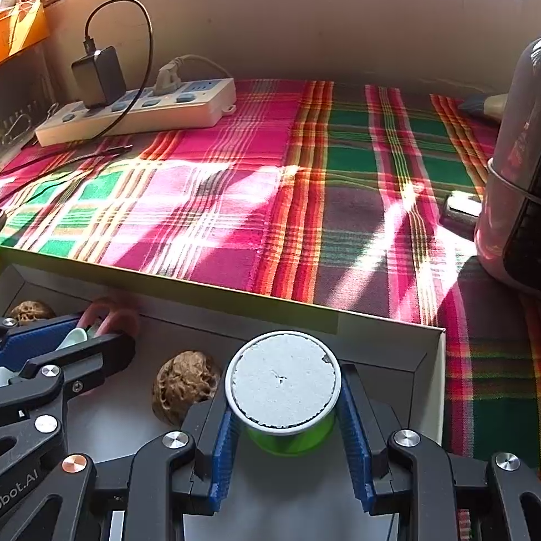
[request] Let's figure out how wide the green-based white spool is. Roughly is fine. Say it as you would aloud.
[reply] three centimetres
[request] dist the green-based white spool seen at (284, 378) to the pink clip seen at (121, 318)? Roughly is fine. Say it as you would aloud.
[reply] eight centimetres
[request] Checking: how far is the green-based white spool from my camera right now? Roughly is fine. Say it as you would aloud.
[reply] ten centimetres
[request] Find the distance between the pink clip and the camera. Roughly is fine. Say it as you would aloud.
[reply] fourteen centimetres
